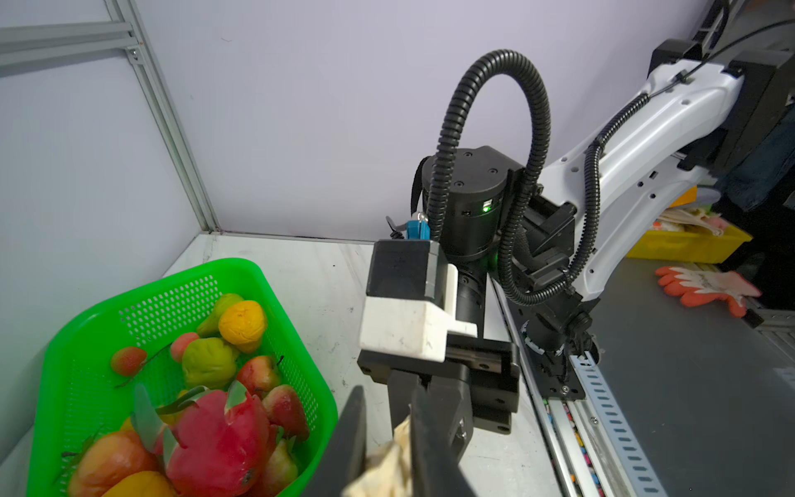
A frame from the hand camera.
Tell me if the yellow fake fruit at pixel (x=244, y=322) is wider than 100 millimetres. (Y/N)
N
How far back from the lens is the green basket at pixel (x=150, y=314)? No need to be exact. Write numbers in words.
four hundred forty-nine millimetres
